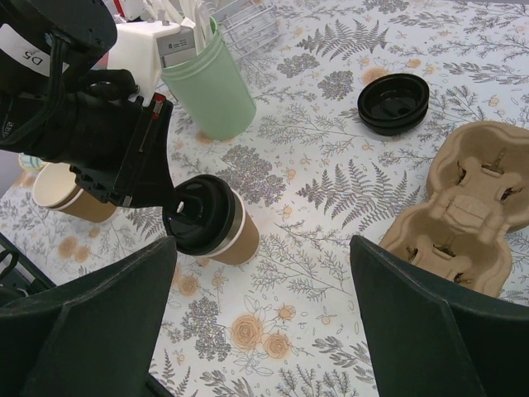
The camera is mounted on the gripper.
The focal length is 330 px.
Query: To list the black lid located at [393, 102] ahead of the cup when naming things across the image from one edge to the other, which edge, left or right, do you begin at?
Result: Right
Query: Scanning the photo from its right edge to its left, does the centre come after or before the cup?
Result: Before
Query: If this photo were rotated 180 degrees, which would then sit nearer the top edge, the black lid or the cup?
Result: The cup
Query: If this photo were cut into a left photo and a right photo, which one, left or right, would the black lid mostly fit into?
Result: Right
